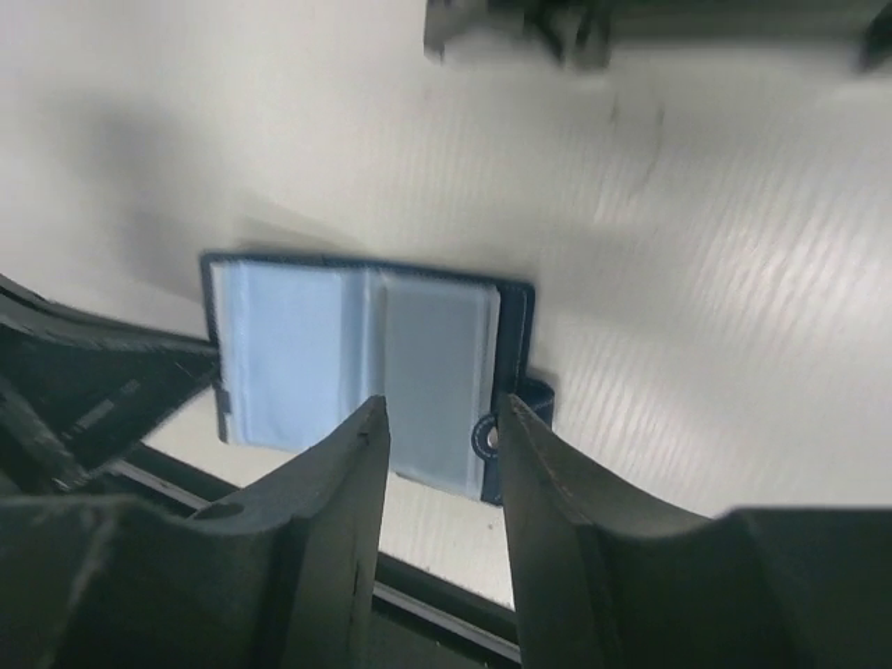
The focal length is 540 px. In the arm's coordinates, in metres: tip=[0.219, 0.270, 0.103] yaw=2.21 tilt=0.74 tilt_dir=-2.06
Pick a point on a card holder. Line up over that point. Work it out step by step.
Card holder: pixel (339, 331)
Where the gripper would land: (520, 335)
Offset right in the picture ≈ -0.084 m
Offset up in the picture ≈ -0.002 m
Picture right, in the arm's axes = (cos(yaw), sin(yaw)) = (cos(2.21), sin(2.21)) = (-0.597, 0.803)
Picture up, in the arm's axes = (-sin(yaw), cos(yaw)) = (-0.803, -0.597)
Move = offset right · picture right + offset up · picture up = -0.084 · (-0.597, 0.803) + (-0.002) · (-0.803, -0.597) = (0.052, -0.066) m
New position = tip + move = (0.219, 0.270) + (0.052, -0.066) = (0.271, 0.204) m
Length of the move = √(0.052² + (-0.066)²) = 0.084 m
Already lined up (within 0.02 m)? 0.084 ≥ 0.02, so no
